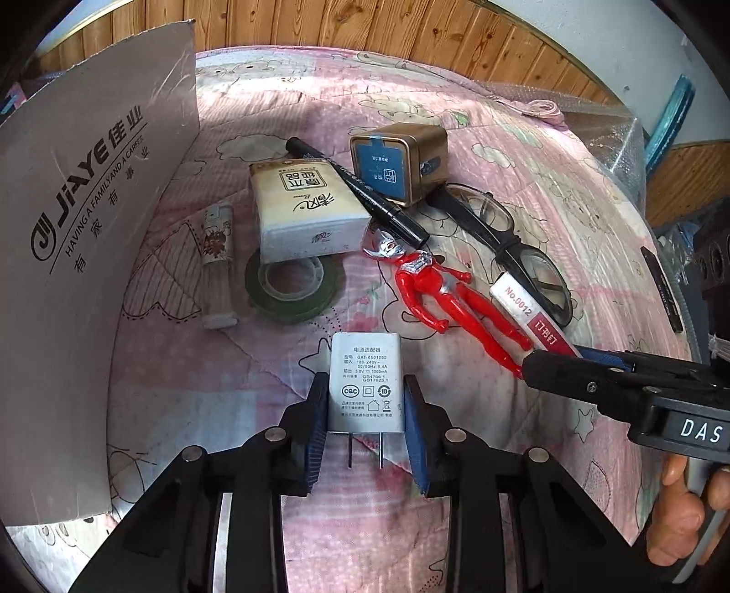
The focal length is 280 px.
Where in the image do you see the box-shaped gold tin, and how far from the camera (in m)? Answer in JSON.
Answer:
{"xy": [402, 162], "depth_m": 0.152}

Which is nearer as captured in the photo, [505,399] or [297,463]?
[297,463]

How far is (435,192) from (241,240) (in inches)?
5.26

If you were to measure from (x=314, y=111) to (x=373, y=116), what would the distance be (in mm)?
64

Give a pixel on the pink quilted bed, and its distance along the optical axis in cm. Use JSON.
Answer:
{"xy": [570, 219], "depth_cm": 25.8}

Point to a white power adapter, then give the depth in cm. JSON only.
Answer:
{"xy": [366, 388], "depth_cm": 10.5}

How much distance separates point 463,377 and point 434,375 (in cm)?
1.7

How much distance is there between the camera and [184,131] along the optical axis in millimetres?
160

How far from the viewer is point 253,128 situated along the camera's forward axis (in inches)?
8.11

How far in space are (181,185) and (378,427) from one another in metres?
0.21

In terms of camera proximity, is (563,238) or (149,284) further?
(563,238)

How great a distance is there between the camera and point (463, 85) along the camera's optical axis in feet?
1.40

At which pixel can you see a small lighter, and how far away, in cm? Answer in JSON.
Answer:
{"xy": [218, 242], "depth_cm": 13.8}

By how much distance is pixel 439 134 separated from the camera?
0.16m

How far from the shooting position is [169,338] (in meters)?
0.12

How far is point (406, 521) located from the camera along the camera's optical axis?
10.0 cm

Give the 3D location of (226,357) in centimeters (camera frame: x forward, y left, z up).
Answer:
(11.9, 6.5, -2.2)

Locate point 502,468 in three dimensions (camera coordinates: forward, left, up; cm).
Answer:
(6.2, -3.8, -4.4)

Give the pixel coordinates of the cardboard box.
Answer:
[91, 256]

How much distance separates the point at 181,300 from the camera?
4.97 inches

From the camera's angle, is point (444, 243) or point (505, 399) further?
point (444, 243)

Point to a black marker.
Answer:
[356,189]

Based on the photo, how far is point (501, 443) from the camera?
126 millimetres
